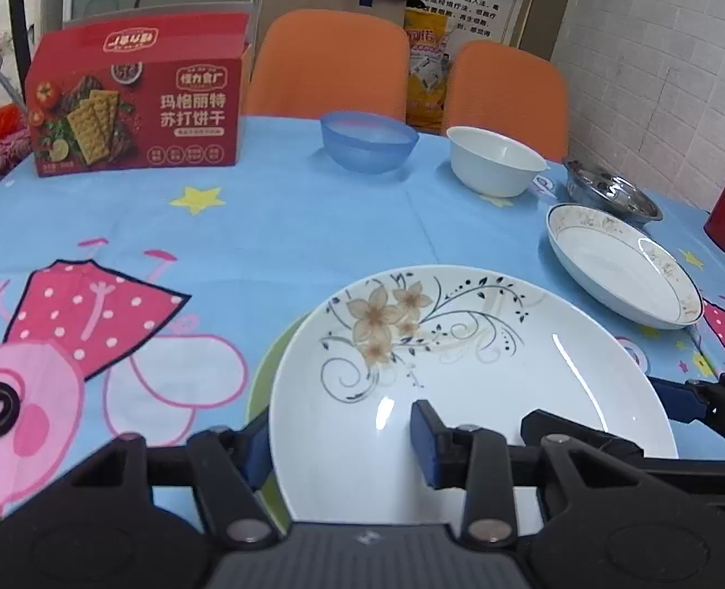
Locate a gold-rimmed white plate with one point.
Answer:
[624, 264]

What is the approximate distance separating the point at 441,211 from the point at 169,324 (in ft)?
0.843

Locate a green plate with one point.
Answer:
(262,380)

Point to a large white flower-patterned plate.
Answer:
[469,375]

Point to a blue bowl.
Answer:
(368, 140)

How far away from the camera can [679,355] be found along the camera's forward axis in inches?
10.57

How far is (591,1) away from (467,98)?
70.6 centimetres

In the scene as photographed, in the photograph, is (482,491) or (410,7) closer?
(482,491)

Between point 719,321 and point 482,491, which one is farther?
point 719,321

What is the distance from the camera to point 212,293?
24.0cm

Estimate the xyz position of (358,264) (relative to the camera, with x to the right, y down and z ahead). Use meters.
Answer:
(-0.002, -0.021, 0.285)

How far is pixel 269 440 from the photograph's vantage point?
0.124m

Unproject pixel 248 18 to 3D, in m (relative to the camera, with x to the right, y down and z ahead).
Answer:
(-0.110, -0.263, 0.316)

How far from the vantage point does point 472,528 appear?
0.059m

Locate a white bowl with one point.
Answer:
(494, 165)

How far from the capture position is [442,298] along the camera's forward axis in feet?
0.660

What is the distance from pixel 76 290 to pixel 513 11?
1539 mm

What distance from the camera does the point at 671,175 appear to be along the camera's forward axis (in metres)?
0.752

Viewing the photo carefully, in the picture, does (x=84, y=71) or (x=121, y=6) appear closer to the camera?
(x=84, y=71)

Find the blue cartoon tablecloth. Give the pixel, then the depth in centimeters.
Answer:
(138, 253), 25.7 centimeters

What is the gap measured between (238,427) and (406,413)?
0.076m

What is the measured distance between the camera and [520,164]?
0.444m

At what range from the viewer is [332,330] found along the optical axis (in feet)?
0.565
